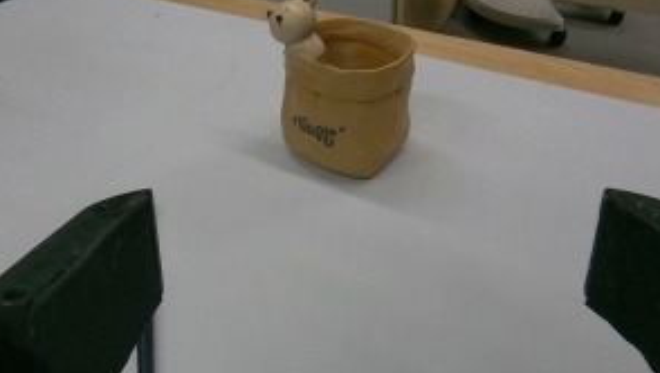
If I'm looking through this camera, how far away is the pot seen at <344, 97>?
Approximately 0.27 meters.
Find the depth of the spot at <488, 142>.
Approximately 0.34 meters.
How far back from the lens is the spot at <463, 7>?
Approximately 2.05 meters.
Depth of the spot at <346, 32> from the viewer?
Approximately 0.31 meters.
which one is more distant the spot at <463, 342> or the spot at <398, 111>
The spot at <398, 111>.
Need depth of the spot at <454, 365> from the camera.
Approximately 0.21 meters.
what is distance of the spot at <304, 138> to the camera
Approximately 0.30 meters.
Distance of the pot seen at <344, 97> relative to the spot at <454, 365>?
Approximately 0.15 meters.
